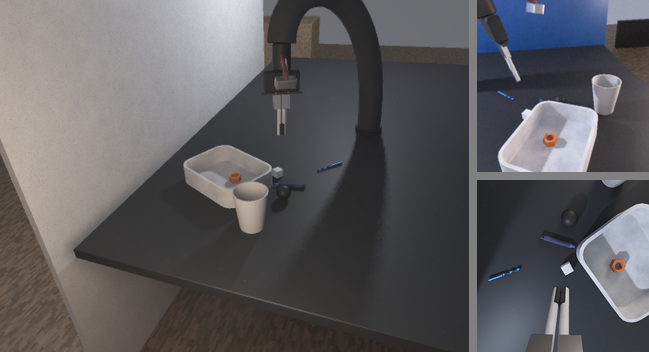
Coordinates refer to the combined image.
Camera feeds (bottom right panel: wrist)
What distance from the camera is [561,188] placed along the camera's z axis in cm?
26.6

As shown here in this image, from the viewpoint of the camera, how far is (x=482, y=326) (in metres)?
0.339

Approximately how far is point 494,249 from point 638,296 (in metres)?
0.409

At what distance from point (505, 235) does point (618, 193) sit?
29.2 centimetres

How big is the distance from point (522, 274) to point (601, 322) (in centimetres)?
26.6

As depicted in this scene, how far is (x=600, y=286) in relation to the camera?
0.830 feet

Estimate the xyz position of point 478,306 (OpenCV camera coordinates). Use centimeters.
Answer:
(-23.7, 11.4, 32.7)

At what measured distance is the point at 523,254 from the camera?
0.297 meters

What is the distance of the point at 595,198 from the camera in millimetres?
269

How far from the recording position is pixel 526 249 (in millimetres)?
294

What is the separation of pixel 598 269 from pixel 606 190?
191 mm

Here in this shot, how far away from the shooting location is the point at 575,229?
28.4 centimetres

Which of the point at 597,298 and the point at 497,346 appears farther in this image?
the point at 497,346

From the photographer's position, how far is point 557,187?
0.872 feet

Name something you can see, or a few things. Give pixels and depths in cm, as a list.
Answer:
- cube (567,268): 27.9 cm
- nut (620,266): 29.0 cm
- bin (641,258): 29.4 cm
- marker (556,241): 27.8 cm

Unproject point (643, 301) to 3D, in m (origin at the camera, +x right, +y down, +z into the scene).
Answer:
(0.214, 0.095, 0.296)

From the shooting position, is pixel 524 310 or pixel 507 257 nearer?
pixel 507 257
